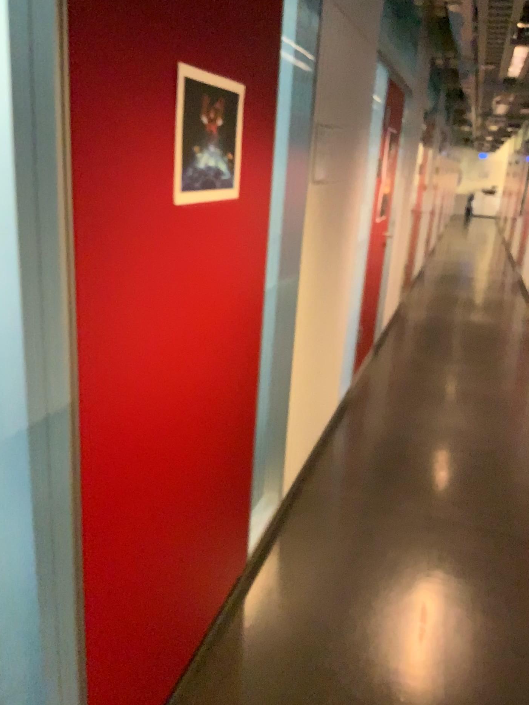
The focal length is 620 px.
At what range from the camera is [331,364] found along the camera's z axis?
133 inches

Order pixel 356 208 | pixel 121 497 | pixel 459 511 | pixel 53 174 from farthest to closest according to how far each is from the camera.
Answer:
pixel 356 208 > pixel 459 511 > pixel 121 497 > pixel 53 174

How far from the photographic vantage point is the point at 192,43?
1.28 metres

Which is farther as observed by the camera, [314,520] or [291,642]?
[314,520]

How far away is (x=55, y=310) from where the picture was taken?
105 cm

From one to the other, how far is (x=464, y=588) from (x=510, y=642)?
0.91ft

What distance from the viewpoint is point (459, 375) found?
196 inches

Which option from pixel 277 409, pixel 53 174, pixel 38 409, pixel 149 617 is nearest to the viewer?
pixel 53 174

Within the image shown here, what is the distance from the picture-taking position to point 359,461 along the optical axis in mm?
3455

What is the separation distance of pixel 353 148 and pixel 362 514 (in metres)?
1.88

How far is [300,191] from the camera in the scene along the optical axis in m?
2.38

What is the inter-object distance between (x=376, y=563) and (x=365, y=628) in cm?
39

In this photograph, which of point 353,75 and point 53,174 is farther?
point 353,75

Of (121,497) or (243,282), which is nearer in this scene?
(121,497)

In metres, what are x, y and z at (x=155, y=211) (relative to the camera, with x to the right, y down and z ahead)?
(-0.22, -0.29, 1.26)

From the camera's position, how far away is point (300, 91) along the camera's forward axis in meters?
2.20

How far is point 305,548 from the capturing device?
262 centimetres

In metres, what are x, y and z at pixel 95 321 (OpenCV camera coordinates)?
(-0.31, -0.06, 1.11)

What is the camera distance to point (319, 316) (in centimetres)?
294

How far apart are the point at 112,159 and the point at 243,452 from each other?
1.26 metres

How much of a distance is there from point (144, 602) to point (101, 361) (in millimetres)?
712

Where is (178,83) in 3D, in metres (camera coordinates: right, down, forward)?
(-0.18, -0.55, 1.25)

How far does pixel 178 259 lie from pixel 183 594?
99cm
